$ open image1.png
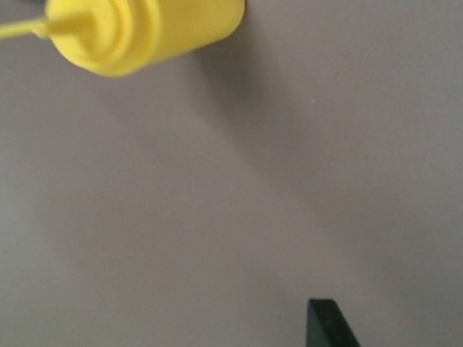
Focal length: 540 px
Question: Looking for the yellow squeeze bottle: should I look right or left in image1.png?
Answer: Left.

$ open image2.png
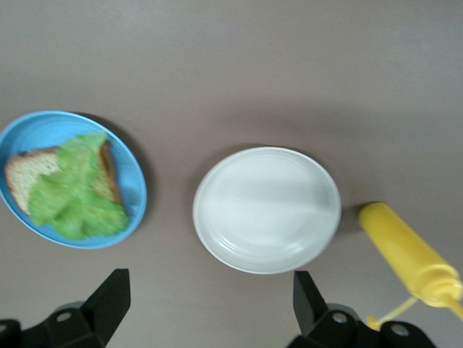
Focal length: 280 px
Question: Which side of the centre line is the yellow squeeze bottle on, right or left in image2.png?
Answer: Right.

